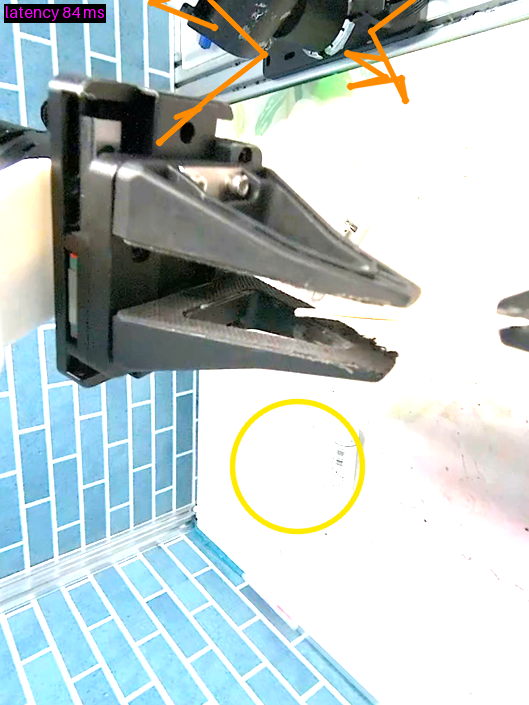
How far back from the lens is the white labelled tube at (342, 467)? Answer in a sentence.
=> Along the camera's viewing axis, the white labelled tube at (342, 467) is 49.7cm out.
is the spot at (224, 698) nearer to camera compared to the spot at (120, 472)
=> yep
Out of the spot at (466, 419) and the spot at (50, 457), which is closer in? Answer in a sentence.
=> In this photo, of the spot at (466, 419) and the spot at (50, 457), the one closer to the camera is the spot at (466, 419).
